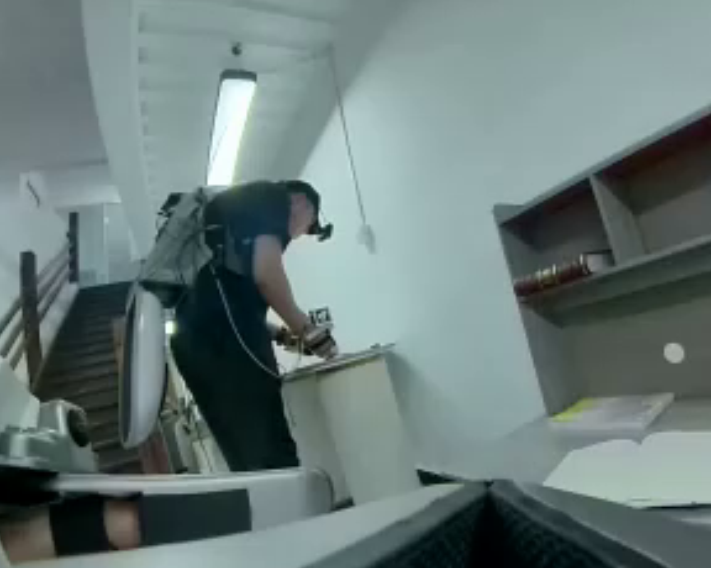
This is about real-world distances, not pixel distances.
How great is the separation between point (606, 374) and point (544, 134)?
0.675 meters

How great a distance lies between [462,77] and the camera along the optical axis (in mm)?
1149

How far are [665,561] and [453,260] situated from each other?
1301 millimetres

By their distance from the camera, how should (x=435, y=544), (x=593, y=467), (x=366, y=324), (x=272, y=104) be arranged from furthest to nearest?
(x=272, y=104) → (x=366, y=324) → (x=593, y=467) → (x=435, y=544)

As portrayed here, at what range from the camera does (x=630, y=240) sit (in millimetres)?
630

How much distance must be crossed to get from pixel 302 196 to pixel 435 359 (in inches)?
31.96

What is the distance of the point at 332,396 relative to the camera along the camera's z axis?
1387 millimetres

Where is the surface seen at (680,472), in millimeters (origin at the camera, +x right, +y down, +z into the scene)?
(413, 264, 334)

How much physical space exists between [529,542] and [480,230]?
1.165m

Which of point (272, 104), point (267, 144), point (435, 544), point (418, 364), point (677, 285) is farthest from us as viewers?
point (267, 144)

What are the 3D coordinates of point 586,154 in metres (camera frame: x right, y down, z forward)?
(0.545, -0.336, 0.771)

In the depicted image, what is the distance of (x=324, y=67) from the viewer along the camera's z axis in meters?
2.187

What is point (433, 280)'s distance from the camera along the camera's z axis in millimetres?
1424

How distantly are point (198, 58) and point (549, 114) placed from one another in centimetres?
207.1

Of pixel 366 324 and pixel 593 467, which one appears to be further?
pixel 366 324

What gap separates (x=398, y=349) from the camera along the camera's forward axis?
5.687ft

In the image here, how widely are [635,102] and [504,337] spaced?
0.784 meters

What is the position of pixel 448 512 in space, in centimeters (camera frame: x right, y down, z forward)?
(2.0, 5.9, 8.5)

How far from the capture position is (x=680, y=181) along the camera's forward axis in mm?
552

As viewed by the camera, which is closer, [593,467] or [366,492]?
[593,467]

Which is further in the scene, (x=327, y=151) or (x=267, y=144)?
(x=267, y=144)

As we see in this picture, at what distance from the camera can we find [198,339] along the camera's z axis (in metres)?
1.238

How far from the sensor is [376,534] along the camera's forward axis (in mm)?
77
